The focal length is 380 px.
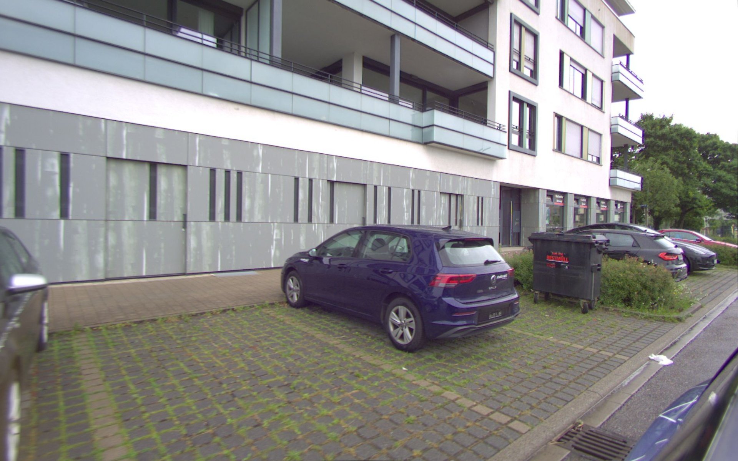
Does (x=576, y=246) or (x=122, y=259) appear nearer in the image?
(x=576, y=246)

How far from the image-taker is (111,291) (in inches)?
269

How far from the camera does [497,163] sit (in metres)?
17.1

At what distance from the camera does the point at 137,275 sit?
27.6ft

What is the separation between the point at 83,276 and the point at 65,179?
183 cm

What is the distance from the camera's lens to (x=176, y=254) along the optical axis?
8.82 metres

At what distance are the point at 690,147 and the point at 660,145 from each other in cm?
655

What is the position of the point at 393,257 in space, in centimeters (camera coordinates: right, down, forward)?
(41, 41, 521)

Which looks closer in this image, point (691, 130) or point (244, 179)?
point (244, 179)

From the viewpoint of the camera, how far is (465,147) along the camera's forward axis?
49.2 ft

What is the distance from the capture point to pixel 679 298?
722cm

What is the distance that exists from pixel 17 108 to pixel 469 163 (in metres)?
13.9

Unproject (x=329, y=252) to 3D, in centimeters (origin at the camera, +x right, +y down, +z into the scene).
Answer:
(-53, 40, 591)

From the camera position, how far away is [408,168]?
13514 mm

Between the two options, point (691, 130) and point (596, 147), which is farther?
point (691, 130)

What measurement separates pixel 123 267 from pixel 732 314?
38.7ft

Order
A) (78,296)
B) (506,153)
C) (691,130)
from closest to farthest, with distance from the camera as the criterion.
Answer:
(78,296) → (506,153) → (691,130)

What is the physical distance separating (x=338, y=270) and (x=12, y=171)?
629cm

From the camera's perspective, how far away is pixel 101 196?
775 centimetres

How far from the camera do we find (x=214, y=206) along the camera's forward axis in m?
9.23

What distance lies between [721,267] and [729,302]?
8.12m

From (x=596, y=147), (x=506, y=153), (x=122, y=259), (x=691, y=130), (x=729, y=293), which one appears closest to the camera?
(x=122, y=259)

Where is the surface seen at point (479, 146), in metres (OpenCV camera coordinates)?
(4.68, -3.09, 15.48)
